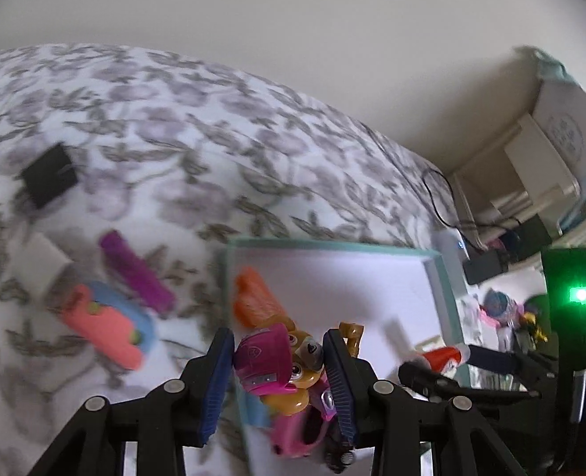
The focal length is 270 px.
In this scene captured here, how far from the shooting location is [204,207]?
24.1 centimetres

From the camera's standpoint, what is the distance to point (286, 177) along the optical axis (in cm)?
30.5

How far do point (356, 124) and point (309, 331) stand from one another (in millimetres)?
378

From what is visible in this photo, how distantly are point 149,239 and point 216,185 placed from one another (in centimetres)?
8.6

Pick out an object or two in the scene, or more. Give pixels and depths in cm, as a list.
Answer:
- pink plastic pup [284, 368]: 9.3 cm

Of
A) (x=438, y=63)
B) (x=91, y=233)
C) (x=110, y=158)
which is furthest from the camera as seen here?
(x=438, y=63)

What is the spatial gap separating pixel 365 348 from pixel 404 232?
18.9cm

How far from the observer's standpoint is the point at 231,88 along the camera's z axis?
13.70 inches

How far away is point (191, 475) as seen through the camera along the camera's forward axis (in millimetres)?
131

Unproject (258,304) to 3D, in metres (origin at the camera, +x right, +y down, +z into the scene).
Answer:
(-0.025, 0.049, 0.197)

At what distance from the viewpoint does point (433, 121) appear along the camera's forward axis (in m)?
0.494

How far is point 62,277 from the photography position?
152 millimetres

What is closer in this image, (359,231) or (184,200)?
(184,200)

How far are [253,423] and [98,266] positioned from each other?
0.552ft

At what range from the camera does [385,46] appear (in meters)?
0.365

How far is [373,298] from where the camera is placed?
0.923ft

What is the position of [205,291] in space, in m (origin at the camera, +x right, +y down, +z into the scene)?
(-0.070, 0.042, 0.207)
